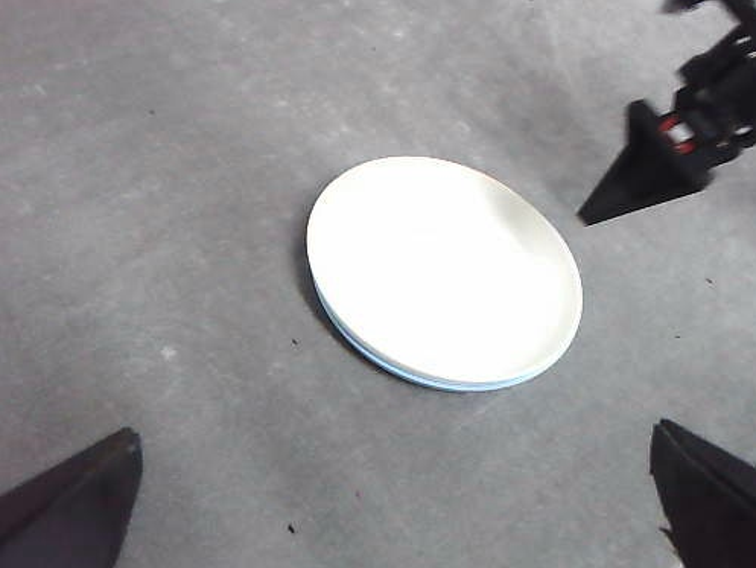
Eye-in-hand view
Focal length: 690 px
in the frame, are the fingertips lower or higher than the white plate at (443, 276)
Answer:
lower
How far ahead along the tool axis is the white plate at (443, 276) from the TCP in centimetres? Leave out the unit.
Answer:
37.3
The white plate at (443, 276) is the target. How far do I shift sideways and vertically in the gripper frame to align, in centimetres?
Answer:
3.2 right, 10.6 down
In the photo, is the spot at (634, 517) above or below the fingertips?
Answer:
below
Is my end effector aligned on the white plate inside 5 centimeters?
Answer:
no
